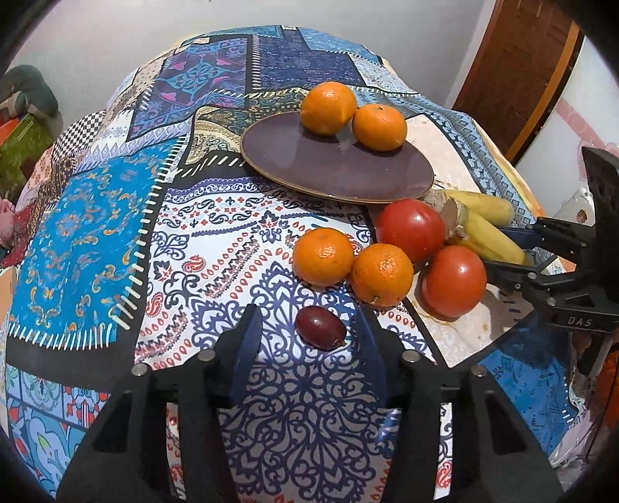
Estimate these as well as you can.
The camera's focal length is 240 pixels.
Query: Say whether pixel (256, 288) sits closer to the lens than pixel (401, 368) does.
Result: no
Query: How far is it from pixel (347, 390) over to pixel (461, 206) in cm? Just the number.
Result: 13.5
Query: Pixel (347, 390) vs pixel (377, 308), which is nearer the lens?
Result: pixel (347, 390)
